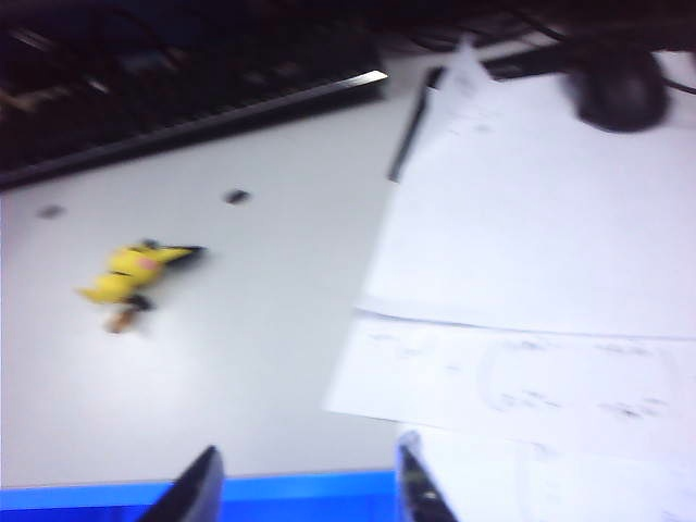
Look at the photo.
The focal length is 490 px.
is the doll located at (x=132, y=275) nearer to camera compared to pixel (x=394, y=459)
No.

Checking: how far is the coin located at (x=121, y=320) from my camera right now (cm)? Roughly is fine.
About 33 centimeters from the camera.

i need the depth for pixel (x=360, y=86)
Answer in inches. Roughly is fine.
The depth is 19 inches.

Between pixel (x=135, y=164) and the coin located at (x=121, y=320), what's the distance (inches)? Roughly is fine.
roughly 9 inches

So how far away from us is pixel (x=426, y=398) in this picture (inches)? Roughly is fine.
10 inches from the camera.

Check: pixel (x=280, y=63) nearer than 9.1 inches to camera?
No.

